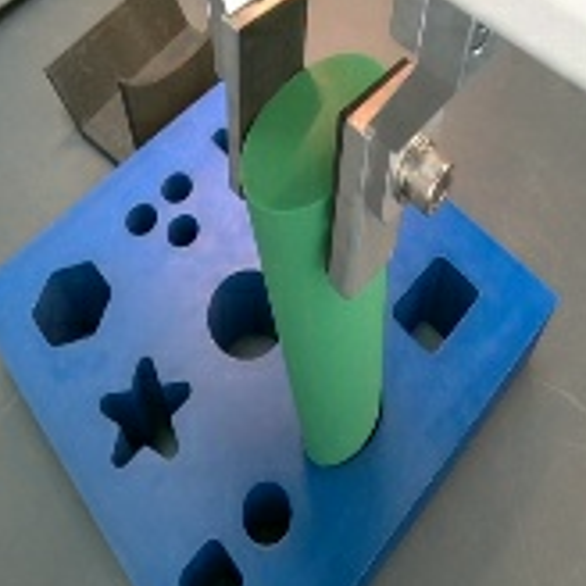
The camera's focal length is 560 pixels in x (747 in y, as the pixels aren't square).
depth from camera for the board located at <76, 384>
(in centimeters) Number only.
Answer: 27.9
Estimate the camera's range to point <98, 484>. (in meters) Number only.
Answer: 0.256
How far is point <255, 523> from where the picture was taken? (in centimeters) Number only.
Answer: 27.6
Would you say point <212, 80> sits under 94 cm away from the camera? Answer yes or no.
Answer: yes
